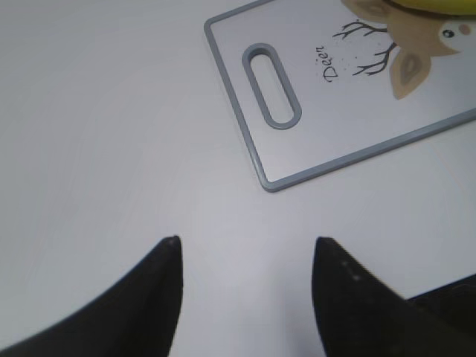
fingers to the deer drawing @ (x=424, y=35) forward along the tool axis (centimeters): 31.4
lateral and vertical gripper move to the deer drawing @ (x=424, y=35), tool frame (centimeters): right by 19.1 / up by 6.7
